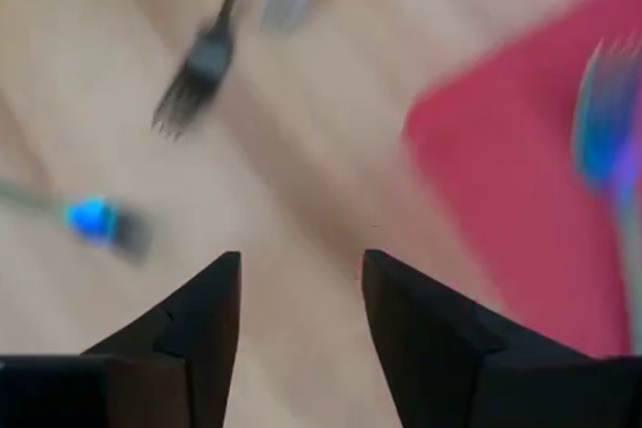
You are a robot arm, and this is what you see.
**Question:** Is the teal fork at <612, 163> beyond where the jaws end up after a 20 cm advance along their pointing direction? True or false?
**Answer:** false

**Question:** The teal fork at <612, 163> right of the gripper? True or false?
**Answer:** true

